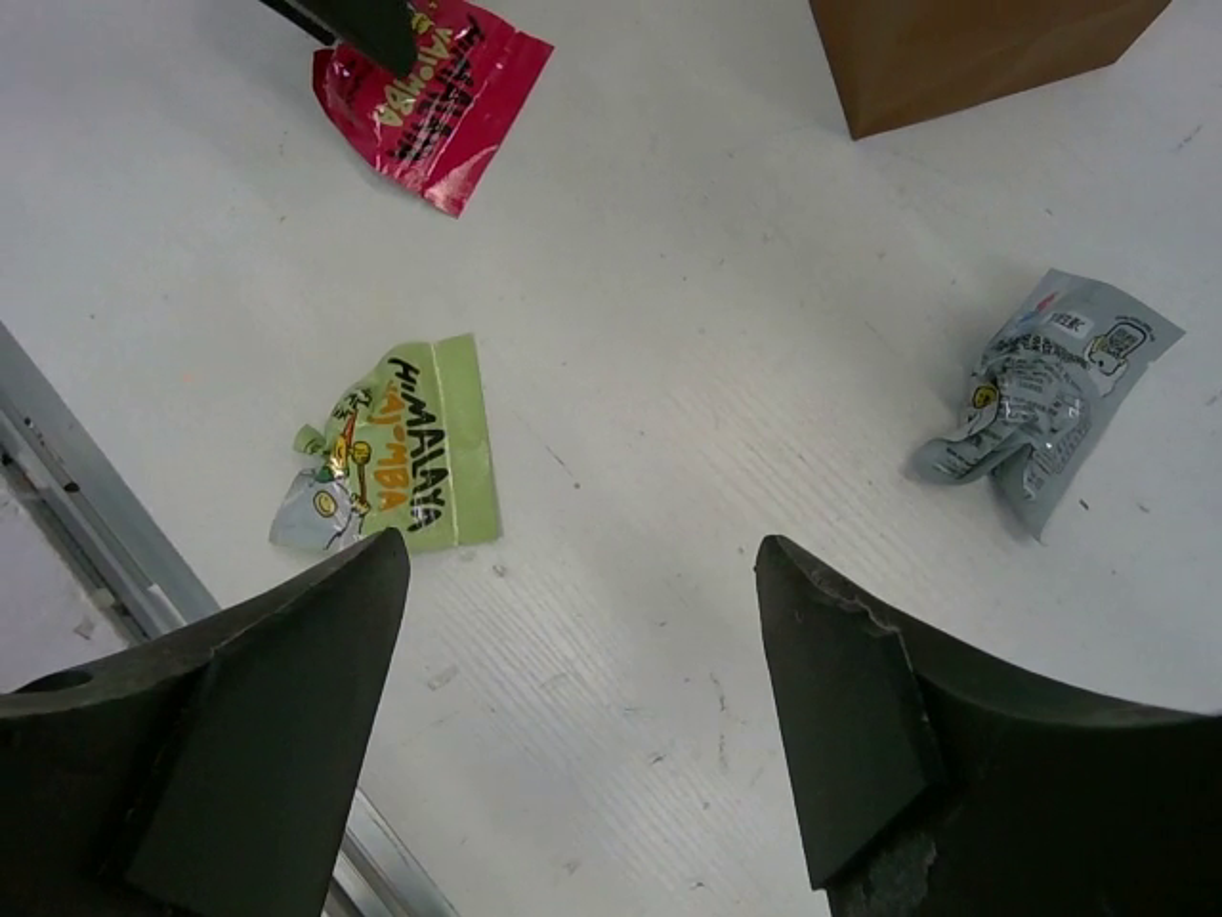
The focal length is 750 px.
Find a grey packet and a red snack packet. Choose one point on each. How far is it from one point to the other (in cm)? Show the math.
Grey packet: at (1062, 363), depth ≈ 27.6 cm
Red snack packet: at (430, 128), depth ≈ 32.8 cm
Offset across the image ≈ 27.2 cm
Depth offset = 32.8 - 27.6 = 5.2 cm
Total distance = √(offset across the image² + depth offset²) = √(27.2² + 5.2²) = 27.7 cm
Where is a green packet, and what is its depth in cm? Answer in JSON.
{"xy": [405, 453], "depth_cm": 30.8}
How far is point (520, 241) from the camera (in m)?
0.328
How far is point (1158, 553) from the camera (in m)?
0.287
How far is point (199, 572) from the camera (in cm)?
33.3
